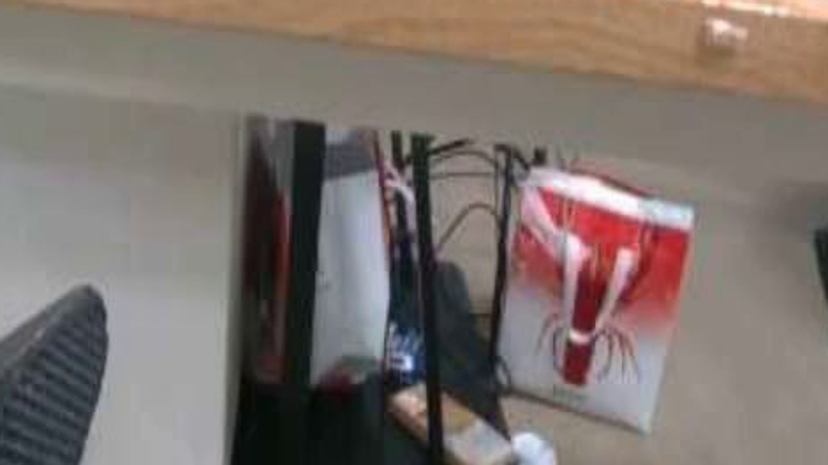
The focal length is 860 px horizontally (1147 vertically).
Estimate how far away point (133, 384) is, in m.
0.998
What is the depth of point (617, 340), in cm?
149.2
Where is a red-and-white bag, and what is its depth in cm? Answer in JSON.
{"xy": [598, 250], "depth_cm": 146.6}
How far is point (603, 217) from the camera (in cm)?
146.1
